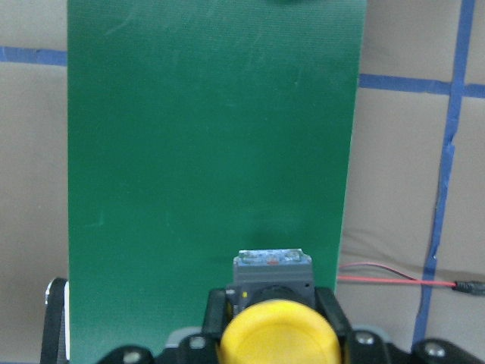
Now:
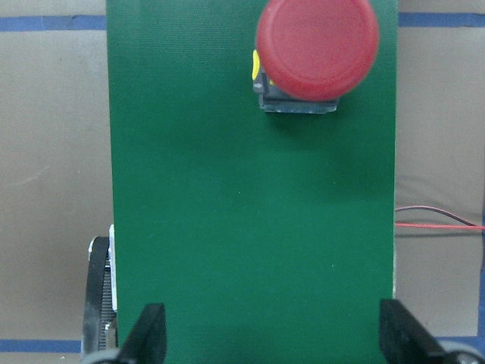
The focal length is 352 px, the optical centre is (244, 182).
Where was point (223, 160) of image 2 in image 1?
[177, 232]
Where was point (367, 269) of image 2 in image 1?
hidden
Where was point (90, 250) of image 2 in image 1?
[47, 293]
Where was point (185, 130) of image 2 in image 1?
[142, 203]
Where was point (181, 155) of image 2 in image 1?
[137, 225]
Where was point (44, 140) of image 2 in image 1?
[4, 174]
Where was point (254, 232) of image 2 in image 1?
[204, 299]
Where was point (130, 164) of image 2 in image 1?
[86, 232]
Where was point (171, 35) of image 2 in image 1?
[132, 110]
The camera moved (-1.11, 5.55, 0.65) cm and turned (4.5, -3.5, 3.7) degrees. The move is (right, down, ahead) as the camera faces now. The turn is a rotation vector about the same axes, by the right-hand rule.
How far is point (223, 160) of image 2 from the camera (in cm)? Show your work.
Match in image 1: (177, 232)
Lens distortion: small
Corrected for the turn = (177, 232) rotated by (-4.5, 3.5, -3.7) degrees = (202, 264)
Parallax in y = 264 - 160 = 104 px
Pixels from centre = 264 - 182 = 82 px
Depth = (focal length * move down - pixels from centre * move ahead) / parallax = (352 * 5.55 - 82 * 0.65) / 104 = (1953.6 - 53.3) / 104 = 1900.3 / 104 = 18.3 cm
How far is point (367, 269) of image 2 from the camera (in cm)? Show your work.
Match in image 1: hidden, so can't triangulate
Depth by eye: about 18.5 cm
